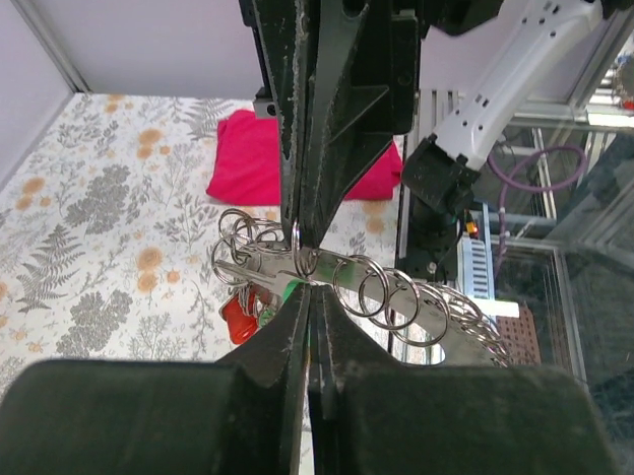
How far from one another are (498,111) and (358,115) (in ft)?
1.177

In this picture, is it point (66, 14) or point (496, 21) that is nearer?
point (496, 21)

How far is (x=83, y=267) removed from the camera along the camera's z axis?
60.1 centimetres

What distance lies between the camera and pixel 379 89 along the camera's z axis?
16.3 cm

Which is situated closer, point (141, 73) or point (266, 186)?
point (266, 186)

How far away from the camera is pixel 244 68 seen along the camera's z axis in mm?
788

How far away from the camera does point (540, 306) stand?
1.065 meters

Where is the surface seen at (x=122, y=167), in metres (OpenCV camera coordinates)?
(-0.352, -0.126, 0.714)

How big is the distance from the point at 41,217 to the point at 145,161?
195mm

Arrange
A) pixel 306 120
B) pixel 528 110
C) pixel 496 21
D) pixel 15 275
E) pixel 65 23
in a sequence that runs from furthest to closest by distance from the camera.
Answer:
pixel 65 23 > pixel 528 110 > pixel 496 21 > pixel 15 275 > pixel 306 120

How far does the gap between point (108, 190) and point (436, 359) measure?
0.597 m

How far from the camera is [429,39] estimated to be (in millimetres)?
699

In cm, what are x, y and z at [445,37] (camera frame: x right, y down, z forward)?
(22.6, -35.3, 69.3)

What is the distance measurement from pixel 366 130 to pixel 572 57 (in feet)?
2.270

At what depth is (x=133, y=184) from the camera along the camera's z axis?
689 mm

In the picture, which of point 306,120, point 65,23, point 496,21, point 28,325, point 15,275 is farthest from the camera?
point 65,23

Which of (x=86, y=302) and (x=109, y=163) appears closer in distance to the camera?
(x=86, y=302)

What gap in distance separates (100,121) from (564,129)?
89.6cm

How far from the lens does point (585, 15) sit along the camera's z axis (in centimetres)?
38.4

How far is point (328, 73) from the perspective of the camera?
129 millimetres

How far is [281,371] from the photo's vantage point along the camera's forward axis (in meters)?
0.068

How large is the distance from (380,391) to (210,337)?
52.7cm

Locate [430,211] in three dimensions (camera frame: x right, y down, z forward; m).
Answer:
(0.154, -0.035, 0.536)
